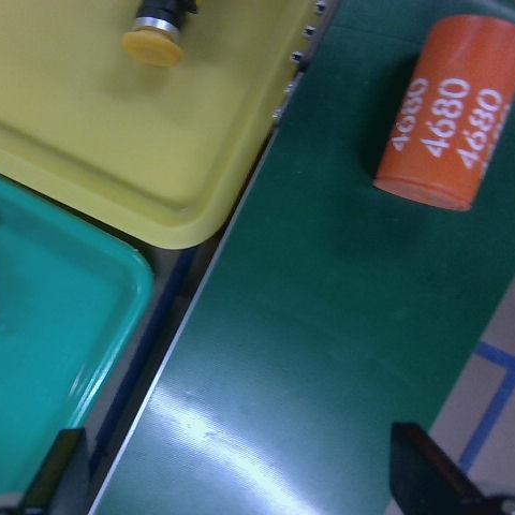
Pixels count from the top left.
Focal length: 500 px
how much the gripper must go left-right, up-down and front-back for touching the orange cylinder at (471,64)? Measure in inches. 4.3 inches to the right, 5.4 inches up, 2.9 inches forward.
how much the gripper must go left-right, up-down and front-back for touching the yellow button? Measure in inches. 1.8 inches to the left, 6.8 inches up, 6.4 inches forward.
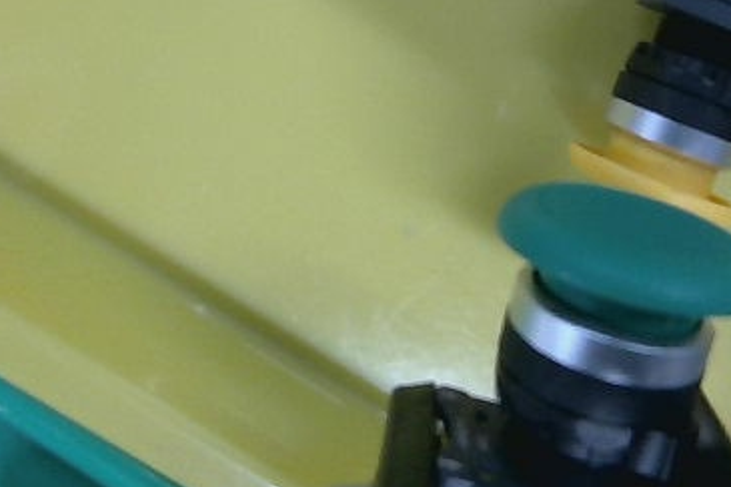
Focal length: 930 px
how much the gripper must go left-right, up-down and front-back for touching the green-capped button? Measure in inches. 0.4 inches to the right, 1.5 inches up, 0.8 inches back.
